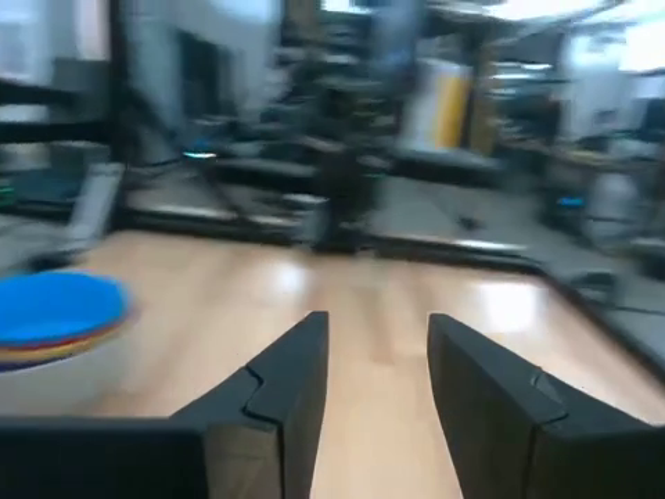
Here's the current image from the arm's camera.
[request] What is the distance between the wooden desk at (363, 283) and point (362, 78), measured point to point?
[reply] 27.9 centimeters.
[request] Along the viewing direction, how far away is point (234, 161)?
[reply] 113.8 centimeters.
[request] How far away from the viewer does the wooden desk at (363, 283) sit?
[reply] 64.4 centimeters.
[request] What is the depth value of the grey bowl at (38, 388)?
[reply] 30.3 centimeters.
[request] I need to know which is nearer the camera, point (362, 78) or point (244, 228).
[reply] Point (362, 78).
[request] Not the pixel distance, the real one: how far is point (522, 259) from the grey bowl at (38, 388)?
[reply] 73.5 centimeters.
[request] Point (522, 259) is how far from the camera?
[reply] 79.6 centimeters.
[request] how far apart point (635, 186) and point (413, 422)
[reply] 499.4 centimeters.
